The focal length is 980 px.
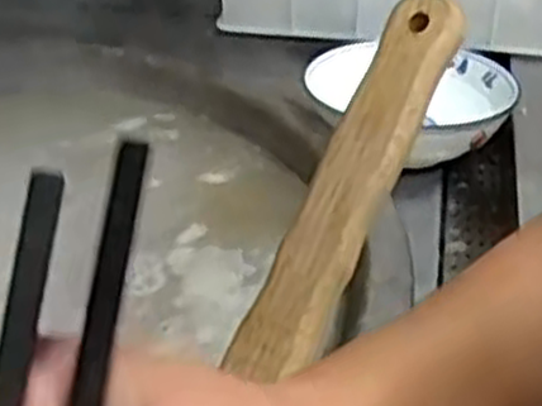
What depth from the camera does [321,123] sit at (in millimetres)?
949

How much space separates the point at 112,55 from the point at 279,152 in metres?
0.23

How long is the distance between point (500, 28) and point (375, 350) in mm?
807

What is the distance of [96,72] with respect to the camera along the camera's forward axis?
3.419 ft

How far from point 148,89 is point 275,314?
0.67 meters

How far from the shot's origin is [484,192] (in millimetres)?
995

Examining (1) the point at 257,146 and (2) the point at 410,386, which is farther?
(1) the point at 257,146

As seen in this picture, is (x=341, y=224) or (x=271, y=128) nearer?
(x=341, y=224)

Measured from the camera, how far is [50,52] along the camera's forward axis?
1024 mm

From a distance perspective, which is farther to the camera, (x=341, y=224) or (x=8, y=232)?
(x=8, y=232)

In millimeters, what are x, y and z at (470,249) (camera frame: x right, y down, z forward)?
(183, 43, 915)

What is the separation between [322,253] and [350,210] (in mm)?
23

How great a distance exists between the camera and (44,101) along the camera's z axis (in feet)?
3.38

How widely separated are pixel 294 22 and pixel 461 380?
0.82 m

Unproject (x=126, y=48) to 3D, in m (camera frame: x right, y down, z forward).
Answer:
(-0.158, -0.168, 1.058)

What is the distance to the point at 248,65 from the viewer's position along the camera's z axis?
104.8cm

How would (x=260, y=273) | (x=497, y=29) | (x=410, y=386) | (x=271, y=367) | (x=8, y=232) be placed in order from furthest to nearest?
(x=497, y=29), (x=8, y=232), (x=260, y=273), (x=271, y=367), (x=410, y=386)

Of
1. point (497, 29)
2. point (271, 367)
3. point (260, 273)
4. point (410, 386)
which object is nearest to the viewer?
point (410, 386)

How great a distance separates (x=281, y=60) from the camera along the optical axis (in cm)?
105.0

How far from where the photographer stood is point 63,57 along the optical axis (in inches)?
40.37

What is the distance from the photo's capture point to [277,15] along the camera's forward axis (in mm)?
1062

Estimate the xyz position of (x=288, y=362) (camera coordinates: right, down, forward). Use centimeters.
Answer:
(0.7, 7.0, 43.5)

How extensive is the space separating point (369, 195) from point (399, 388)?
0.18m
